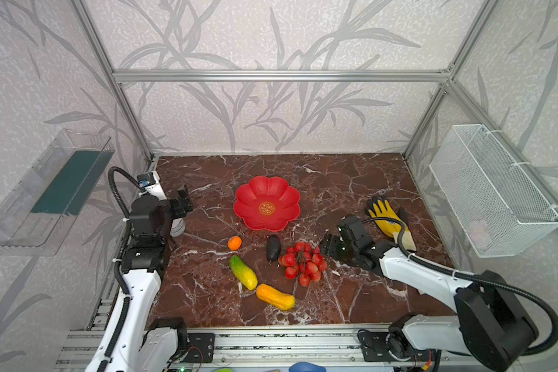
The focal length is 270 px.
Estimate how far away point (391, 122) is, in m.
1.163
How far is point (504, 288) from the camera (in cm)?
43.3
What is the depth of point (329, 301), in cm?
83.9
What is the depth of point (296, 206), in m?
1.008
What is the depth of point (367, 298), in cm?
85.1
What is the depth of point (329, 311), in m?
0.822
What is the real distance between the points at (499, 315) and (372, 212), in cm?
57.8
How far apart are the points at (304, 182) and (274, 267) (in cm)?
39.4
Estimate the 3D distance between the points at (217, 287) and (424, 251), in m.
0.719
